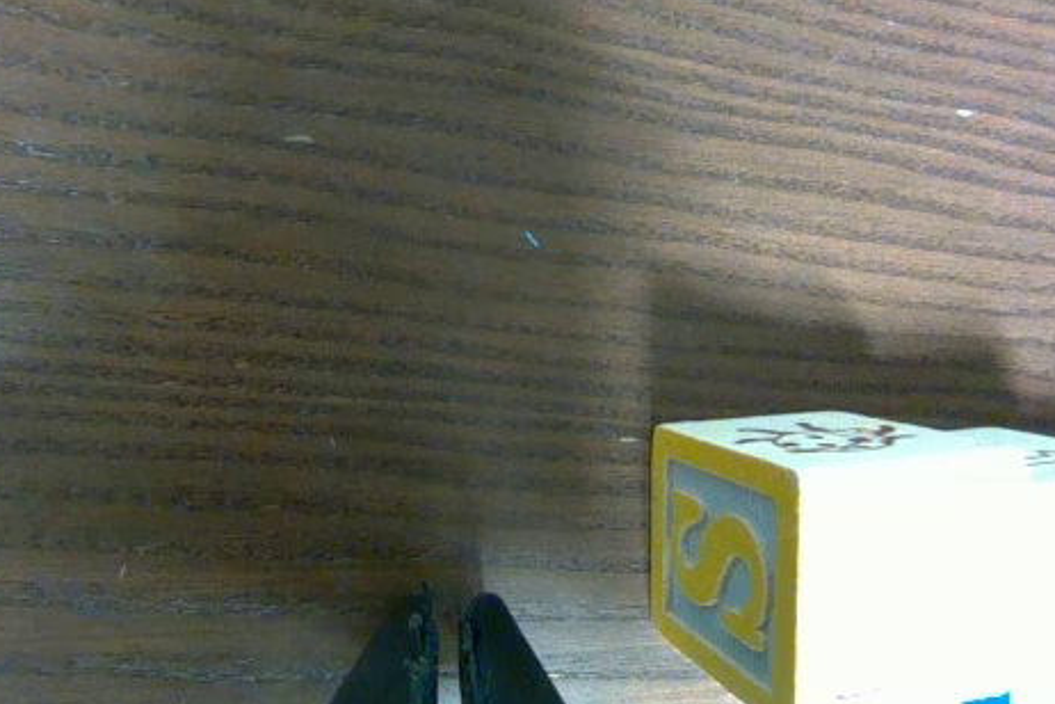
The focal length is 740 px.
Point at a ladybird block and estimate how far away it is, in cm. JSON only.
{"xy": [820, 526], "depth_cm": 7.4}
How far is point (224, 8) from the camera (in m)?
0.084
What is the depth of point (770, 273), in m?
0.107
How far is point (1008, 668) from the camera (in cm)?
8.1
